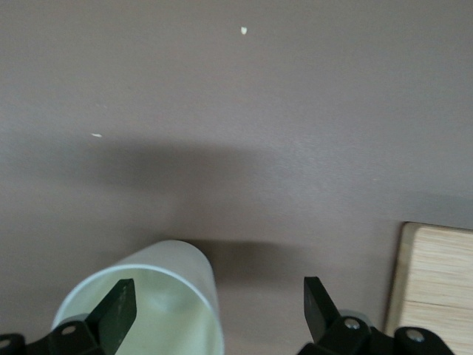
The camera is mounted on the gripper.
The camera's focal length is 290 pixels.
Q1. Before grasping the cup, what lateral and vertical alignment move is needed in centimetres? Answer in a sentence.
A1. 3.3 cm to the left and 4.7 cm down should do it.

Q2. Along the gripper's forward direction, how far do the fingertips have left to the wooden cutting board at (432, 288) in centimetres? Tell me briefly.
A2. About 2.6 cm, forward only.

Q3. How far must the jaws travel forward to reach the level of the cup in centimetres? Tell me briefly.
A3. 3.5 cm from the fingertips.

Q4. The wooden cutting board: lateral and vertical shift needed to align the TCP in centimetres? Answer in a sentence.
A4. I'd say 14.4 cm to the right and 1.8 cm down.

